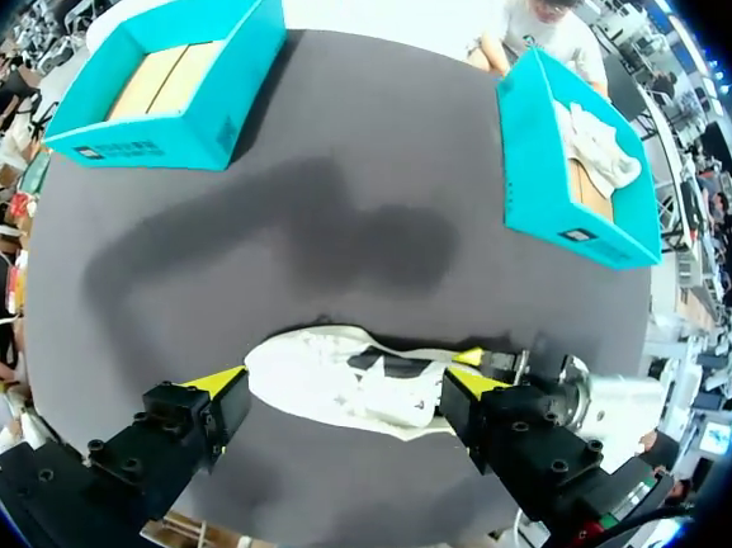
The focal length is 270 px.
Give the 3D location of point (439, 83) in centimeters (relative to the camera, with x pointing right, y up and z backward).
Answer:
(13.3, 32.6, -36.4)

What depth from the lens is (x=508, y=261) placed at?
36.3 centimetres

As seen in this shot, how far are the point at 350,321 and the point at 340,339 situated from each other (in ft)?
0.149

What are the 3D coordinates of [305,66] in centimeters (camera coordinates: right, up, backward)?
(-9.3, 33.9, -33.4)

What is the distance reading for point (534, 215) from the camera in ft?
0.966

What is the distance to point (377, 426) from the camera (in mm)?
235

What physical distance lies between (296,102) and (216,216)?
0.205 m

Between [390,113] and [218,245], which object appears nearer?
[218,245]

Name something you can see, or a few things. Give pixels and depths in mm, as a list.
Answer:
- sneaker (326, 397): 246 mm

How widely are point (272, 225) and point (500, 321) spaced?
345mm

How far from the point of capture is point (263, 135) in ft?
1.055

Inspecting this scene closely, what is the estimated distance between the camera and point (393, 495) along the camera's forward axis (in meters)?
0.324

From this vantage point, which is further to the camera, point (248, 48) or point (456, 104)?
point (456, 104)

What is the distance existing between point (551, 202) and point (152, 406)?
374 millimetres

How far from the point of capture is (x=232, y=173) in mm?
314

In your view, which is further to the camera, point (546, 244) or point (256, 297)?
point (546, 244)

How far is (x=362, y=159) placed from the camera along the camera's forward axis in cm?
33.9

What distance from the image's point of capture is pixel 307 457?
1.019 ft
